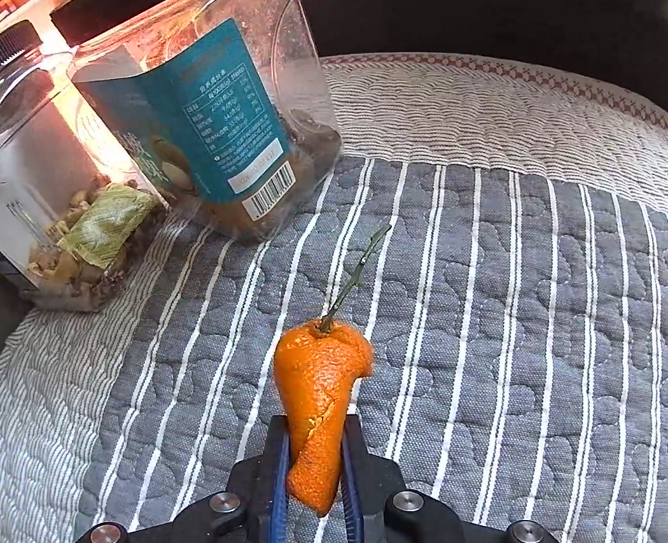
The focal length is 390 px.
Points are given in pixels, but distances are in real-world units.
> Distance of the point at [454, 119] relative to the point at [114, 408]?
The distance is about 10.4 inches.
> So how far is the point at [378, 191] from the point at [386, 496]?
It comes to 6.7 inches.
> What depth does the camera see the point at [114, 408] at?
Maybe 6.6 inches.
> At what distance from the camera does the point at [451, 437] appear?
Its depth is about 5.7 inches.
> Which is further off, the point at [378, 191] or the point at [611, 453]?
That would be the point at [378, 191].
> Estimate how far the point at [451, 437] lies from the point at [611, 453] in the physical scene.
About 3.1 inches, straight-line.
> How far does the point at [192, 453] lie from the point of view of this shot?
Estimated at 6.0 inches.
